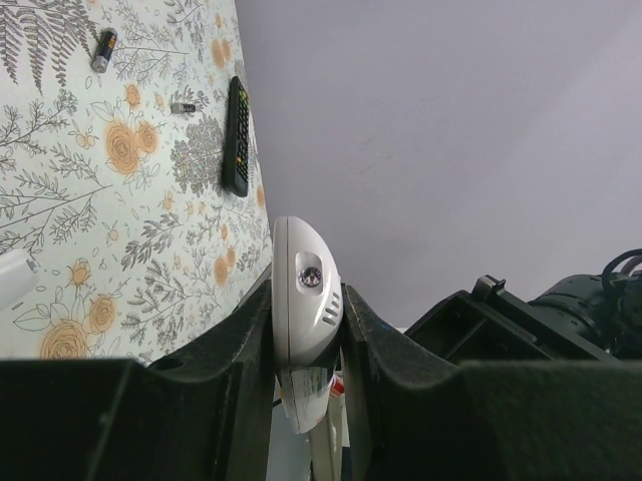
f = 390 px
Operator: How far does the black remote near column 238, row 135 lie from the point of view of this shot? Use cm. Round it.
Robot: 56 cm
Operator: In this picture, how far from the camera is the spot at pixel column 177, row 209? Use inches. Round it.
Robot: 17 in
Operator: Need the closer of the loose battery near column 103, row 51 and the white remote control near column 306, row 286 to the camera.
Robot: the white remote control
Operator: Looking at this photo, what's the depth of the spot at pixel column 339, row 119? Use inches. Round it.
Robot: 28 in
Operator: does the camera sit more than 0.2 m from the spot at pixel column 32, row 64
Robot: yes
